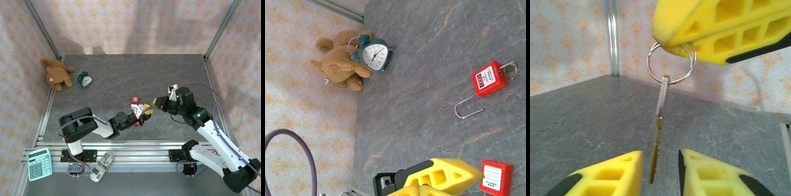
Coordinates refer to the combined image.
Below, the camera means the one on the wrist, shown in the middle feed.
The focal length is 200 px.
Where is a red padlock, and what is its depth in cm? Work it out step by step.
Location: (496, 178)
Edges: (479, 186), (509, 190)
Size in pixels = √((509 − 479)² + (190 − 186)²) = 30 px
Actual size ≈ 4.2 cm
Distance = focal length × actual size ÷ size in pixels = 200 × 4.2 ÷ 30 = 28.0 cm
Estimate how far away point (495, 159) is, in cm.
30.1
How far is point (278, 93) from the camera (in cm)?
65.1
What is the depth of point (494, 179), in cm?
27.8
